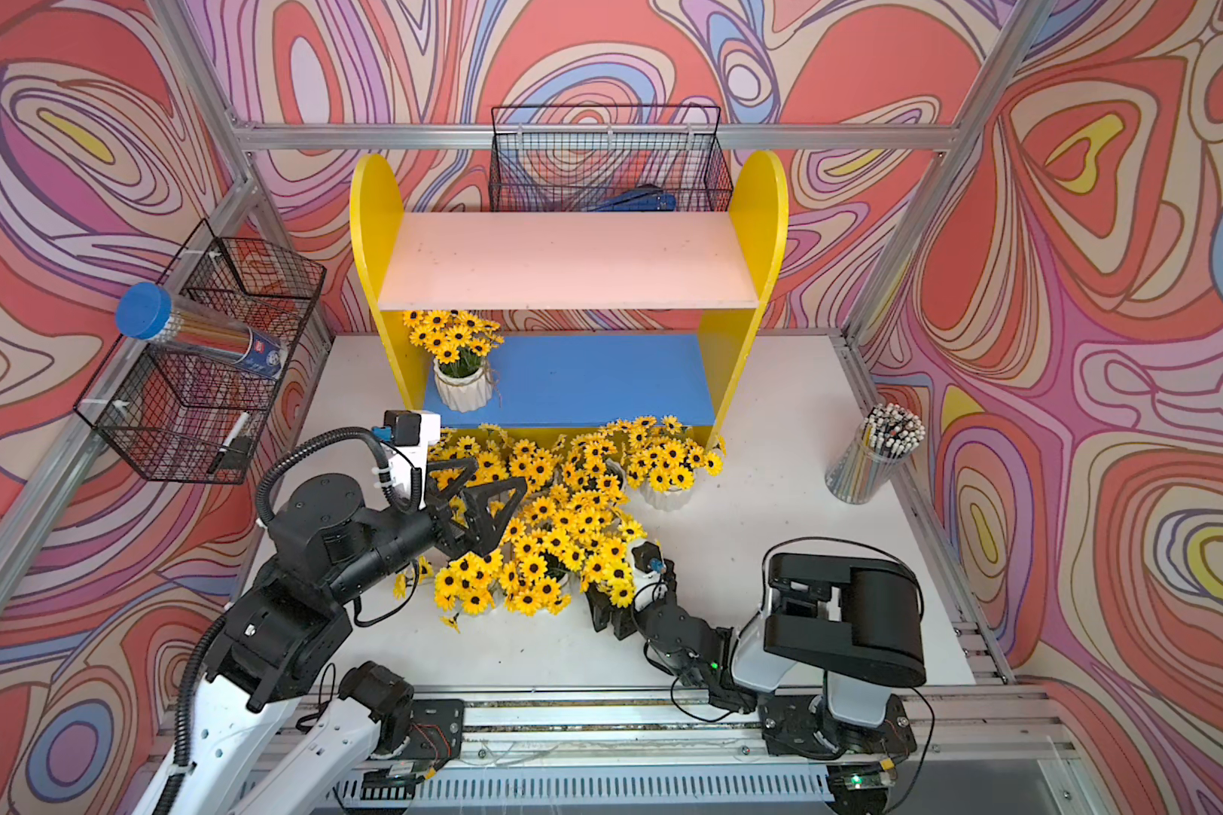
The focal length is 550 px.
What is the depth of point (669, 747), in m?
0.740
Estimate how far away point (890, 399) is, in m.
1.142
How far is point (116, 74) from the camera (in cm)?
68.8
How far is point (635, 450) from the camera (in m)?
0.882
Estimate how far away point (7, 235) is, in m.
0.551
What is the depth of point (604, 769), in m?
0.735
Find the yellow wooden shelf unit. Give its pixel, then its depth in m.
(724, 264), 0.744 m
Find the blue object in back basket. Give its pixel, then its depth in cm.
(650, 199), 90.2 cm
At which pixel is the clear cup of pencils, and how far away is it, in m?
(885, 438), 0.838 m
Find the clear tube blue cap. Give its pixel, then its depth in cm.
(147, 312), 63.9 cm
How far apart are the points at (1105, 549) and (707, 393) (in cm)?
53.3
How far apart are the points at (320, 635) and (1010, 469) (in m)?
0.947
